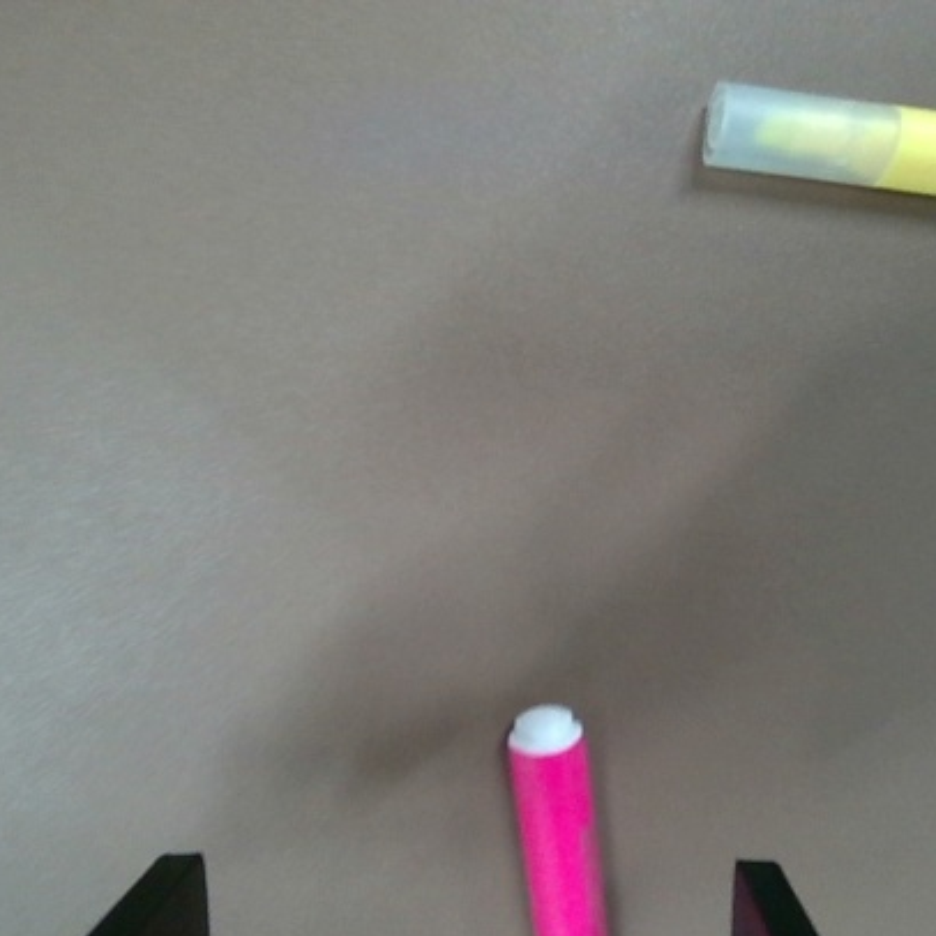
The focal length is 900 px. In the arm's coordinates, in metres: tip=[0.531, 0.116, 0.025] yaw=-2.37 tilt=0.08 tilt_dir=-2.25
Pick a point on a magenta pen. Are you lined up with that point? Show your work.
Magenta pen: at (565, 900)
Going straight down, the gripper lands at: (476, 814)
Gap right in the picture ~ 0.019 m
Gap up in the picture ~ -0.018 m
Picture right, in the arm's axes = (cos(yaw), sin(yaw)) = (cos(-2.37), sin(-2.37)) = (-0.717, -0.697)
Picture up, in the arm's axes = (-sin(yaw), cos(yaw)) = (0.697, -0.717)
Move = gap right * picture right + gap up * picture up = 0.019 * (-0.717, -0.697) + (-0.018) * (0.697, -0.717) = (-0.026, 0.000) m
New position = tip + move = (0.531, 0.116) + (-0.026, 0.000) = (0.505, 0.116) m
Length of the move = sqrt((-0.026)**2 + 0.000**2) = 0.026 m
Lined up (within 0.02 m)? 0.026 >= 0.02, so no
